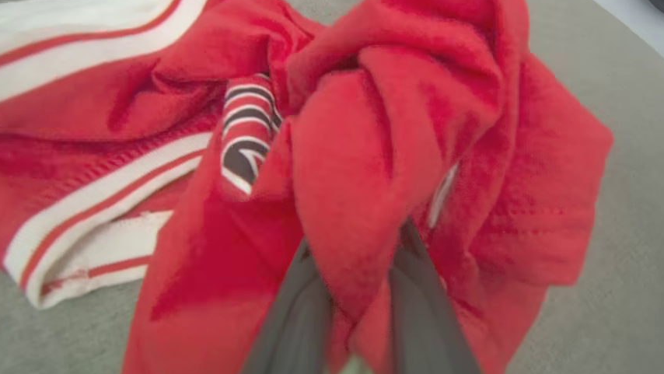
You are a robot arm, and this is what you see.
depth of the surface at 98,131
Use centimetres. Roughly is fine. 15 centimetres
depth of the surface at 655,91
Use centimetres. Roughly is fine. 31 centimetres
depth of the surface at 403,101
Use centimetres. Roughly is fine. 8 centimetres
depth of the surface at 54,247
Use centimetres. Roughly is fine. 13 centimetres
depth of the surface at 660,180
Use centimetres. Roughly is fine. 24 centimetres
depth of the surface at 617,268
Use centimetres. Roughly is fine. 19 centimetres
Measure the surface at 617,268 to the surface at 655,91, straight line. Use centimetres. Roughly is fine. 23 centimetres
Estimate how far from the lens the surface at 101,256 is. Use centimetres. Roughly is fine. 14 centimetres
